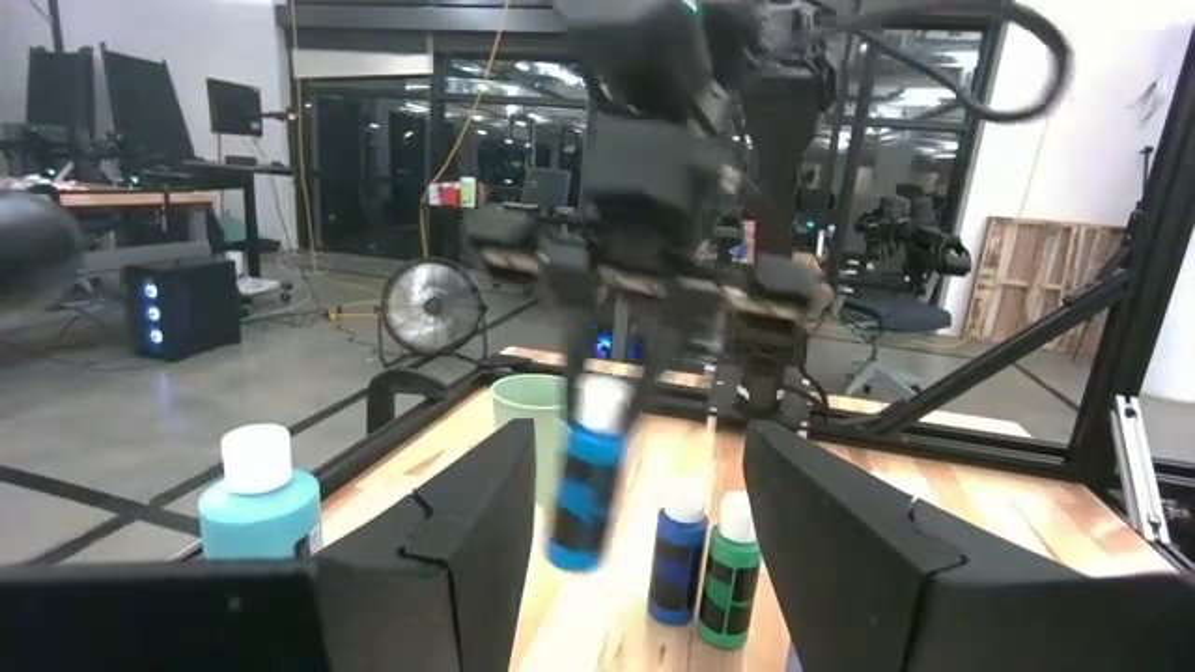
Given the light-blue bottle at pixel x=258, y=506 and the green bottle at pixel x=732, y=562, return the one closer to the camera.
The light-blue bottle.
